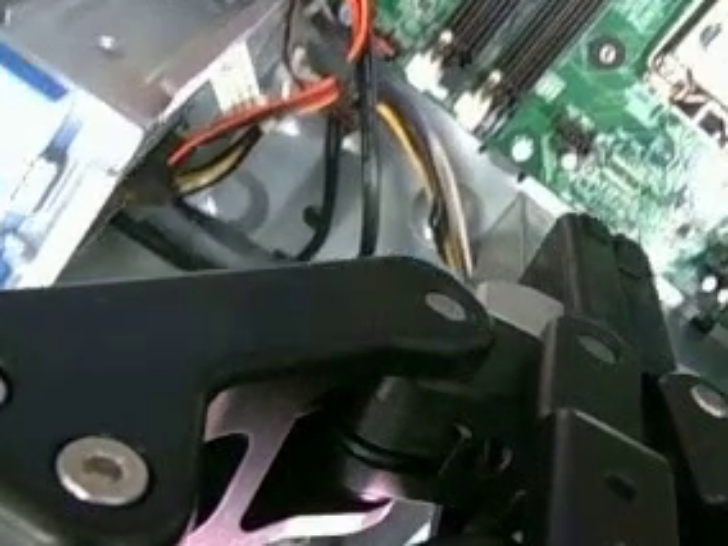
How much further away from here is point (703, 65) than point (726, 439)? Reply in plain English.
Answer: Around 0.214 meters deeper.
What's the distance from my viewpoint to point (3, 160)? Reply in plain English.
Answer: Point (3, 160) sits about 0.211 meters away.
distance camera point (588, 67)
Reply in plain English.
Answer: 0.338 meters or so.
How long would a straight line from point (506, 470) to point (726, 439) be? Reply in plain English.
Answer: Roughly 0.028 meters in a straight line.
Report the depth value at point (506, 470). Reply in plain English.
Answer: 0.108 meters.
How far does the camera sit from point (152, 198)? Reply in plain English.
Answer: Somewhere near 0.328 meters.
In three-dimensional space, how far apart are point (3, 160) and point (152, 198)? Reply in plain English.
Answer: That's roughly 0.118 meters.
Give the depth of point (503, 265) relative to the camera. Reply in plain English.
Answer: About 0.354 meters from the camera.
